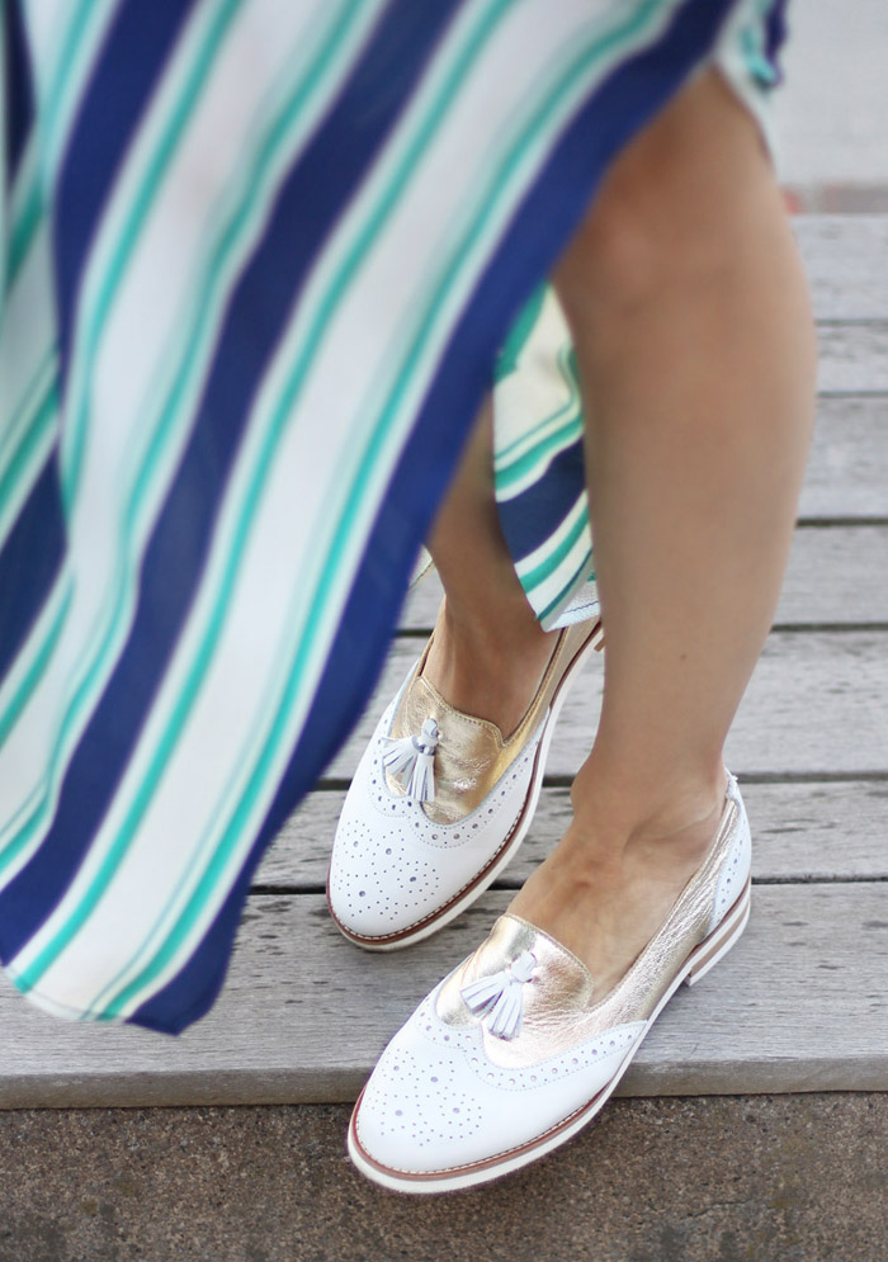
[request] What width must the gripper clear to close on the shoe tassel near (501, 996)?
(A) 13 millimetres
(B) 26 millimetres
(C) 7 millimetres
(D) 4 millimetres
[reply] B
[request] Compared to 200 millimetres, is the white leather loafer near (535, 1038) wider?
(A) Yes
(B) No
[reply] B
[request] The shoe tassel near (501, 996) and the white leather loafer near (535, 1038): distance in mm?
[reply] 25 millimetres
